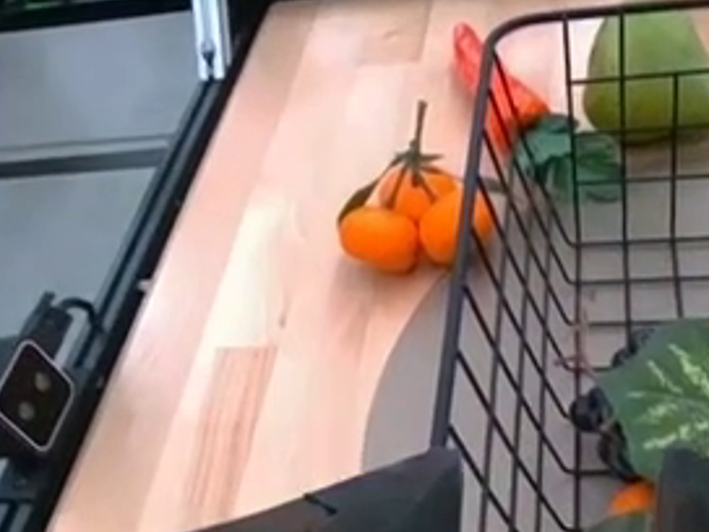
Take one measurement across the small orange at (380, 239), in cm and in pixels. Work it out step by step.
Actual size: about 4.1 cm
Opposite edges: (340, 239), (418, 239)
Size in pixels = 418 - 340 = 78 px
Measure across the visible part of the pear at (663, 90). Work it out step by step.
Actual size: about 6.8 cm
Opposite edges: (658, 15), (667, 140)
Size in pixels = sqrt((667 - 658)^2 + (140 - 15)^2) = 125 px
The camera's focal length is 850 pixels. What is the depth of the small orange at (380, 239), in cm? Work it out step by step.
Distance from the camera = focal length * actual size / size in pixels = 850 * 4.1 / 78 = 44.7 cm
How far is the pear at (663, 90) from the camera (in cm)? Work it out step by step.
Distance from the camera = focal length * actual size / size in pixels = 850 * 6.8 / 125 = 46.2 cm
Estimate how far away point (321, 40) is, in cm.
65.4
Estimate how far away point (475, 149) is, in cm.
31.9
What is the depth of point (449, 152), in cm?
52.9
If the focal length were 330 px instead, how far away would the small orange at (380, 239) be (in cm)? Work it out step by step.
Distance from the camera = focal length * actual size / size in pixels = 330 * 4.1 / 78 = 17.3 cm
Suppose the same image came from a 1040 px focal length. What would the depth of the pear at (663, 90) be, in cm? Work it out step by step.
Distance from the camera = focal length * actual size / size in pixels = 1040 * 6.8 / 125 = 56.6 cm
